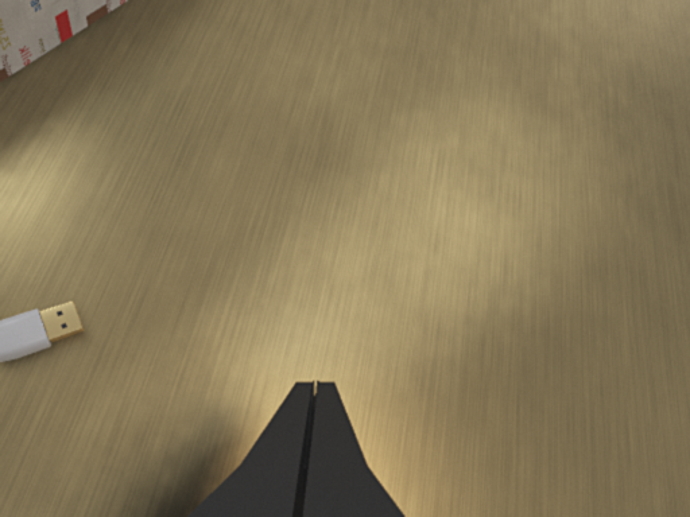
<question>How far off is the plug at (37, 330) from whoever took this picture? Use millimeters.</question>
<answer>Approximately 182 mm.</answer>
<question>Distance of the spot at (406, 369) from the lens? Use millimeters.</question>
<answer>Roughly 233 mm.</answer>
<question>is the spot at (84, 202) more distant from the lens than the spot at (527, 181)
(Y/N)</question>
<answer>N</answer>
<question>How much farther into the scene does the spot at (553, 212) lie than the spot at (34, 144)? Use millimeters.</question>
<answer>Roughly 88 mm.</answer>
<question>What's the distance from my viewpoint to the spot at (12, 393)? Use millimeters.</question>
<answer>Around 179 mm.</answer>
<question>how far away is the spot at (376, 221) from the camera in this shot
Use millimeters.</question>
<answer>Its depth is about 259 mm.</answer>
<question>What's the straight distance from the spot at (376, 221) over to the plug at (37, 330)? Use millimeters.</question>
<answer>Best guess: 159 mm.</answer>
